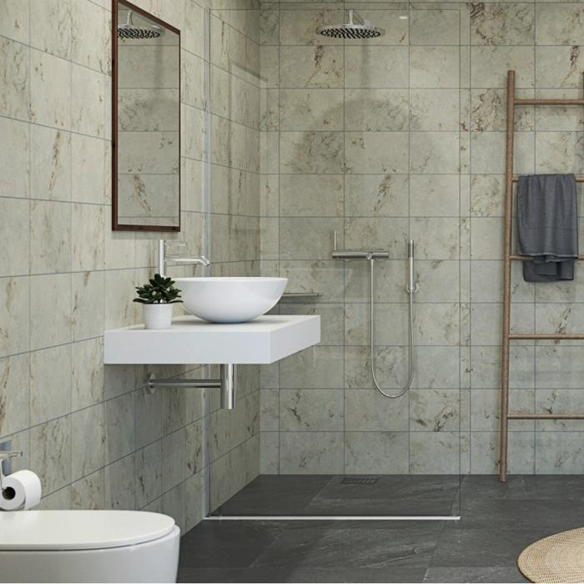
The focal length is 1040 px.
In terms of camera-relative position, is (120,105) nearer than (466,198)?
Yes

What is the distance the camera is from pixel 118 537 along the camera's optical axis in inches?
97.1

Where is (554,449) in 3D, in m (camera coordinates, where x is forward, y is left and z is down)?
(5.00, -1.26, 0.75)

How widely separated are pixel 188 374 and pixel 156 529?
207 centimetres

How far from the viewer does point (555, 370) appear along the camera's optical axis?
16.4 ft

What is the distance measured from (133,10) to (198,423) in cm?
188

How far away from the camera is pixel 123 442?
12.6 ft

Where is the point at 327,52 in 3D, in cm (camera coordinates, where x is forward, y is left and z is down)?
(467, -16, -107)

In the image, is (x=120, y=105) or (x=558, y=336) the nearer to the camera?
(x=120, y=105)

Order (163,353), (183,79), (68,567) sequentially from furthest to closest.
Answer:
(183,79), (163,353), (68,567)

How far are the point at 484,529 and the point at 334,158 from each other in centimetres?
175

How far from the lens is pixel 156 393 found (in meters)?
4.21

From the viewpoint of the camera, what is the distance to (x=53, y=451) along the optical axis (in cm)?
324

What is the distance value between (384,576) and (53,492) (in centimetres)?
130

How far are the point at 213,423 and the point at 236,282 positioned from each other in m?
1.26

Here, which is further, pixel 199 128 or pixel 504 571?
pixel 199 128

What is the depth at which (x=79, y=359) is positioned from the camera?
344 cm

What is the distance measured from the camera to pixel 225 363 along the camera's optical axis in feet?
12.0

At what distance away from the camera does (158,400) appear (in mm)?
4227

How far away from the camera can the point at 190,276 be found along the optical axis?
183 inches

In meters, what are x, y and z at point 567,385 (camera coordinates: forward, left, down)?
(4.98, -1.32, 0.45)

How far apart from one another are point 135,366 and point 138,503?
0.52m

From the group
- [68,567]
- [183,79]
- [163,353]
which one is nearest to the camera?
[68,567]
